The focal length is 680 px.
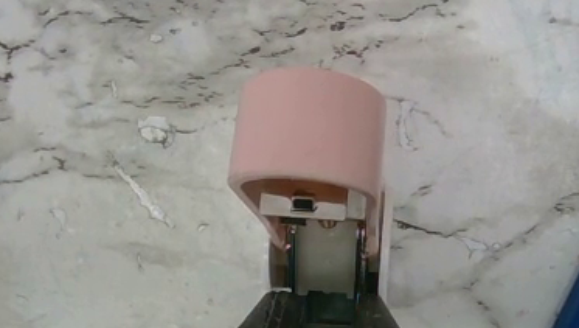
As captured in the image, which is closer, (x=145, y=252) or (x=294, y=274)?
(x=294, y=274)

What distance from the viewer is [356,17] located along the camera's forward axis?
0.150m

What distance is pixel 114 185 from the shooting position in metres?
0.170

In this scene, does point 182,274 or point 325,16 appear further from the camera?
point 182,274

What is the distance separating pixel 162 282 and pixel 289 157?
0.096 m

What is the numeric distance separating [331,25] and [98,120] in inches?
2.36

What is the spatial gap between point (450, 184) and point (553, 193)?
0.024 m

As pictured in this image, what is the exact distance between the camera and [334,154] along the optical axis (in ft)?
0.302

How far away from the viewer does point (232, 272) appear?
17.3 cm

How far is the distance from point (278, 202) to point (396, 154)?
2.30 inches

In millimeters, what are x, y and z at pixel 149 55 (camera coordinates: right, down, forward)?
(-31, -24, 159)

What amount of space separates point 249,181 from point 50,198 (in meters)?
0.094

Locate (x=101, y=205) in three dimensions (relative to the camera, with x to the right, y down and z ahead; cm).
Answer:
(-4.6, 1.1, 17.2)

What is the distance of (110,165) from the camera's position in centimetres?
16.9

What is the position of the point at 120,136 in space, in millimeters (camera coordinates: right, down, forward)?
(-40, -6, 166)

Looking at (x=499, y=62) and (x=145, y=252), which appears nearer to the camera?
(x=499, y=62)

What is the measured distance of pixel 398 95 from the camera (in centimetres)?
15.4

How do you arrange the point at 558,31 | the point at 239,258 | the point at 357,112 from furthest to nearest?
the point at 239,258 > the point at 558,31 > the point at 357,112

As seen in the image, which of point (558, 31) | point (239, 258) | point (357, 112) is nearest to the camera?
point (357, 112)

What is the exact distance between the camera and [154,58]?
0.160m

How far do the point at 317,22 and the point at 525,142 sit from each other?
2.15 inches

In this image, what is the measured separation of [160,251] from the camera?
0.570ft

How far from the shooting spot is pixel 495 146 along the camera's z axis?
15.4 centimetres
